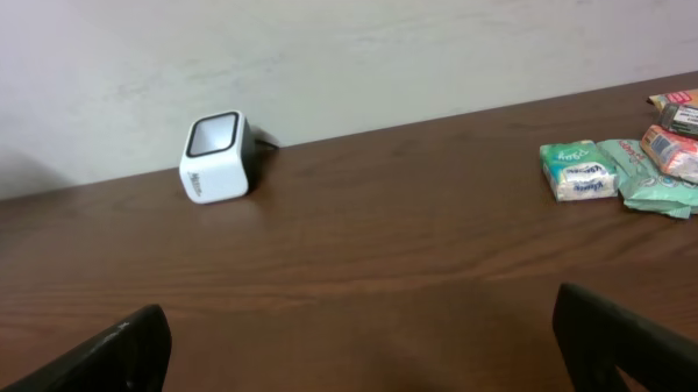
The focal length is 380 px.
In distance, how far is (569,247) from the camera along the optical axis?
319mm

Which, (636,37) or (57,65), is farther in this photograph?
(57,65)

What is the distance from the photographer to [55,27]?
522 mm

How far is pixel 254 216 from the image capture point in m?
0.47

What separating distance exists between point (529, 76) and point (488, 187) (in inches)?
9.11

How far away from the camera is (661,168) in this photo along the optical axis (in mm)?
325

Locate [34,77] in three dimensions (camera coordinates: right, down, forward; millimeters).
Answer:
(-477, -180, 564)

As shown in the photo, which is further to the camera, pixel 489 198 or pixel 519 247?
pixel 489 198

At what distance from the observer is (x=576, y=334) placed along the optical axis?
0.266 ft

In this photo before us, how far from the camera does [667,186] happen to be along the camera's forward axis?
1.041 feet

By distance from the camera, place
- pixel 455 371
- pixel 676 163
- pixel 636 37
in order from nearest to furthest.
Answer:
pixel 455 371
pixel 676 163
pixel 636 37

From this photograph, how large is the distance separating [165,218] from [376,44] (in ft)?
1.22

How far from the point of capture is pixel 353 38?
50.5 centimetres

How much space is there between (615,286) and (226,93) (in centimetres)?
52.2

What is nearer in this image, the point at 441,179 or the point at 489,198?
the point at 489,198

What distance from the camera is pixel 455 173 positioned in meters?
0.45

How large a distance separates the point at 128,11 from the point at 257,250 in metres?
0.38

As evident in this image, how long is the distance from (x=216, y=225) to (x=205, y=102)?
0.21m

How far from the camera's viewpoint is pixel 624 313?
0.07 meters

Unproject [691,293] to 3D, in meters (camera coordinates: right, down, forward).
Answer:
(0.238, 0.068, 0.260)

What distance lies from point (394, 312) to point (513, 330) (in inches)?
3.45

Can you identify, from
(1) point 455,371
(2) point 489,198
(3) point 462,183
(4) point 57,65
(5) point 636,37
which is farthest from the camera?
(4) point 57,65

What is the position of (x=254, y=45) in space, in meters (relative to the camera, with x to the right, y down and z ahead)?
(-0.131, -0.208, 0.518)
